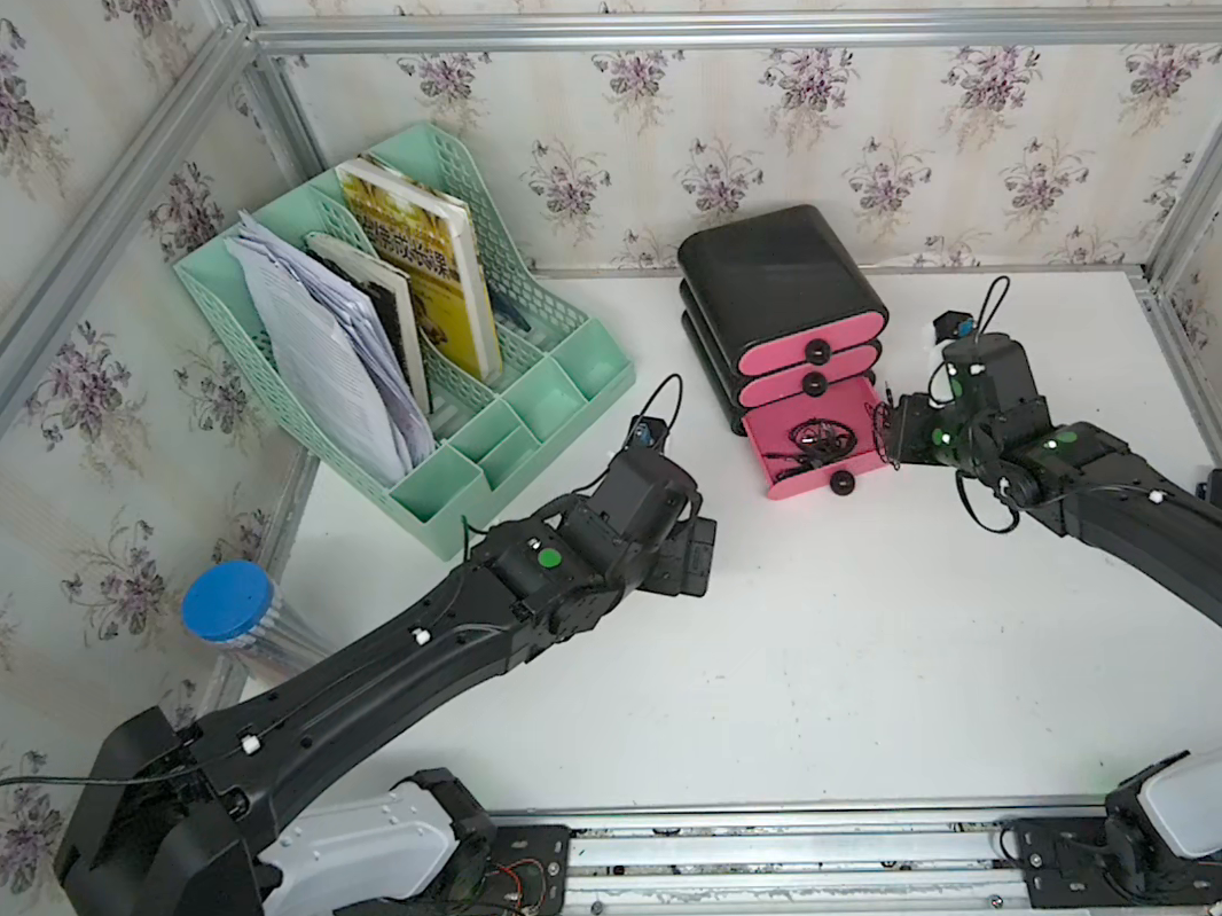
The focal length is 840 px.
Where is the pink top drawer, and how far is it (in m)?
(770, 358), 0.930 m
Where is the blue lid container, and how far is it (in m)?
(247, 616), 0.702 m
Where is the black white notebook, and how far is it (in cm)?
(389, 290), 92.1 cm
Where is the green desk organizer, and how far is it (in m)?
(402, 323), 0.954 m
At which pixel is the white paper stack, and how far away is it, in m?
(350, 380), 0.862 m
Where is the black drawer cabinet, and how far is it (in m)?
(749, 279), 0.997 m
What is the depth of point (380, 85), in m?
1.04
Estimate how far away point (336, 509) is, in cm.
99.7
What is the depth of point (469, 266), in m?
0.95
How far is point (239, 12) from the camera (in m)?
0.92
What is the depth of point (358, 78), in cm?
103.5
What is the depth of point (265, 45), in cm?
95.7
